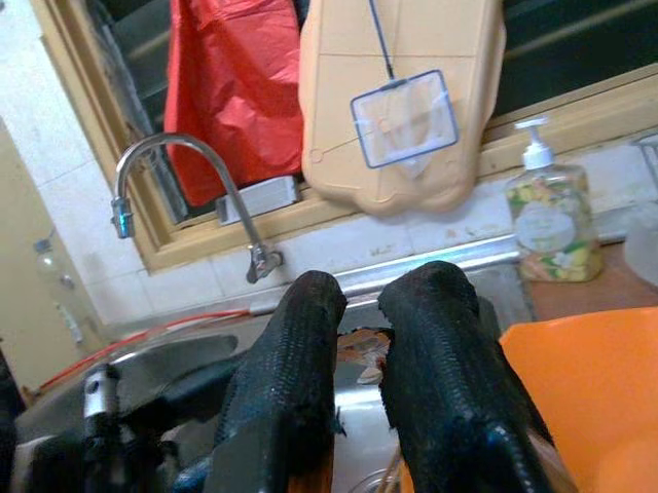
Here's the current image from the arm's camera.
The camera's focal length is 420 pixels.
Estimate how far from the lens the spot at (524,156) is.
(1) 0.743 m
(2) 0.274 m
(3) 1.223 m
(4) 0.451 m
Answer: 4
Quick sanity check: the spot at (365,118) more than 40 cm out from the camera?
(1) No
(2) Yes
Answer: 2
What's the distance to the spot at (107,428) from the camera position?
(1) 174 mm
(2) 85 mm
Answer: 1
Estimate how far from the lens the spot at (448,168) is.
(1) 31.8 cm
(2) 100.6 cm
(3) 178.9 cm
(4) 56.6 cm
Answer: 4
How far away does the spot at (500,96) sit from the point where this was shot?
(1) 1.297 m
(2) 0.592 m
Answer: 2
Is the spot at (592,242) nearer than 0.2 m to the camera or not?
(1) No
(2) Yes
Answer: 1
